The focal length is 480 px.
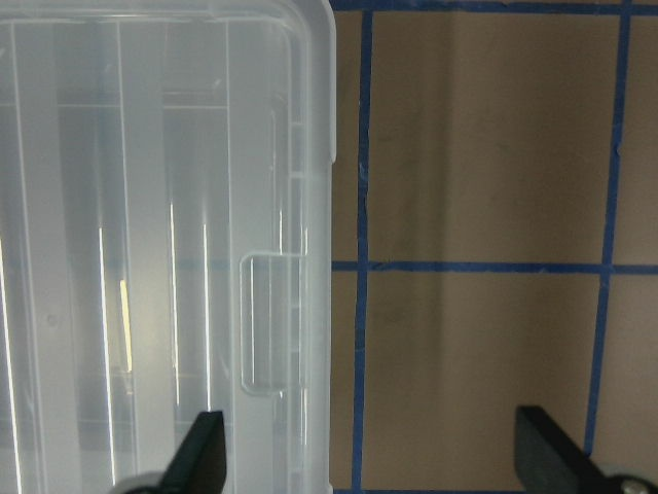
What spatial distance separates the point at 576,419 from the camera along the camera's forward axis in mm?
479

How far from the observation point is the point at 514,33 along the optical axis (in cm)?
42.7

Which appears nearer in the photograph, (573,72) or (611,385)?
(573,72)

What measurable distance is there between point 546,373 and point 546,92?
26.9cm

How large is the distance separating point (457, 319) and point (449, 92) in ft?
0.701

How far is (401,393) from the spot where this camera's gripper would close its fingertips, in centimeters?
33.2

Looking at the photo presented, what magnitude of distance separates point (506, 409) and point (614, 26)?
1.221ft

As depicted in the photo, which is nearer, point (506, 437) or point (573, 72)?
point (573, 72)

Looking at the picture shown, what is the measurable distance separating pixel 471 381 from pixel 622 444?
171mm

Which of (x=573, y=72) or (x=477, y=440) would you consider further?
(x=477, y=440)

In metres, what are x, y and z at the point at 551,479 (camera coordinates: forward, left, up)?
(0.120, -0.056, -0.058)

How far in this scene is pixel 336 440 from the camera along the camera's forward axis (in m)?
0.481

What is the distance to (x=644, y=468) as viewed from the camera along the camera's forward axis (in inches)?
19.17

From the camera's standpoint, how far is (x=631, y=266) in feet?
1.500

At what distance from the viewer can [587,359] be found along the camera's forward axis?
47.1 cm

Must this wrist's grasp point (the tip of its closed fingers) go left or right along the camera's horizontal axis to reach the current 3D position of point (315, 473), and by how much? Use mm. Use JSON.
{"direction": "left", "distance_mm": 22}

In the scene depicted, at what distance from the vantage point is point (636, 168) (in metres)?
0.444

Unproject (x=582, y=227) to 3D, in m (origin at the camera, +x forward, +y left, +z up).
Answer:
(0.452, -0.238, 0.018)

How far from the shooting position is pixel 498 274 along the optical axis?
0.458m

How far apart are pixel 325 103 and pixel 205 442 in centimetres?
20.1

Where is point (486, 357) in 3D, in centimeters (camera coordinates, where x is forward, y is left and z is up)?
(47.0, -15.3, -10.9)

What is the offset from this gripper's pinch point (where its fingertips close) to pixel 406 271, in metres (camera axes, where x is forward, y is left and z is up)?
(0.297, -0.060, 0.035)

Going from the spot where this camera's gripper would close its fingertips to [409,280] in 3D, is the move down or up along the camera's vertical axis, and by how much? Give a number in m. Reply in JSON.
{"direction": "up", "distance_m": 0.026}

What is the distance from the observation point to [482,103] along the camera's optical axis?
0.436 meters

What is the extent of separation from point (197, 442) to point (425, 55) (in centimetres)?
39.6
